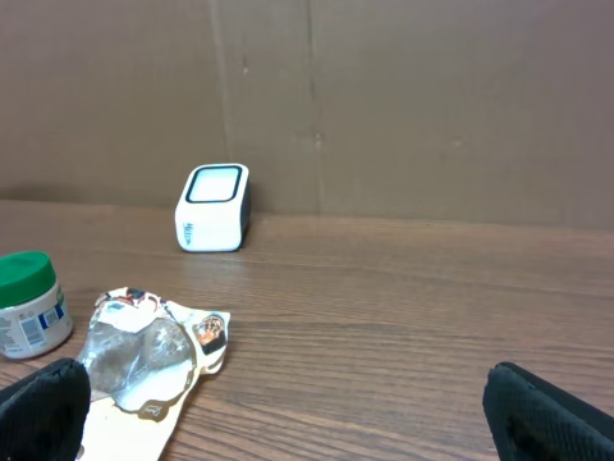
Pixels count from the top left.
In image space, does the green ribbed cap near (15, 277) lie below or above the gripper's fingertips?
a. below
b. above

b.

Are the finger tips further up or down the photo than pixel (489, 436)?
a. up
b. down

a.

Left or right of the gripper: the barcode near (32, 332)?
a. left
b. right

a.

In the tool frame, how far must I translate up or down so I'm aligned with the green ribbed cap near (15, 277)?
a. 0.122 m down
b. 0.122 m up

a.

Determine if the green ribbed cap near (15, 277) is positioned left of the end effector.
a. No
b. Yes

b.

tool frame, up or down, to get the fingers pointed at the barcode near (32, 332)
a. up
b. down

b.

